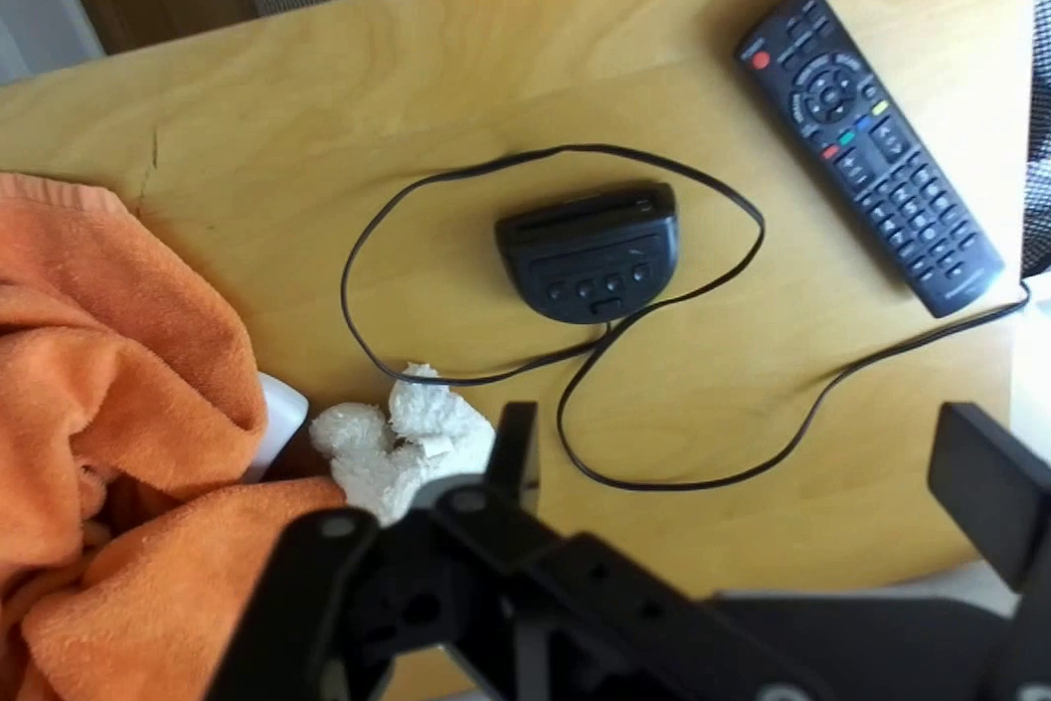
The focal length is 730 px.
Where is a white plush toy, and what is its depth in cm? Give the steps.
Location: (390, 455)
Edge pixels: (335, 480), (467, 405)
Span in pixels = sqrt((467 - 335)**2 + (480 - 405)**2) = 152 px
Real span ~ 8.4 cm
Distance = focal length * real span / span in pixels = 730 * 8.4 / 152 = 40.3 cm
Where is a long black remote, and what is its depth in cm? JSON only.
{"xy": [805, 63], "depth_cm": 36.0}
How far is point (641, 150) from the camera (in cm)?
39.4
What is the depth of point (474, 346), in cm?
43.6
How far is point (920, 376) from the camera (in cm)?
48.1
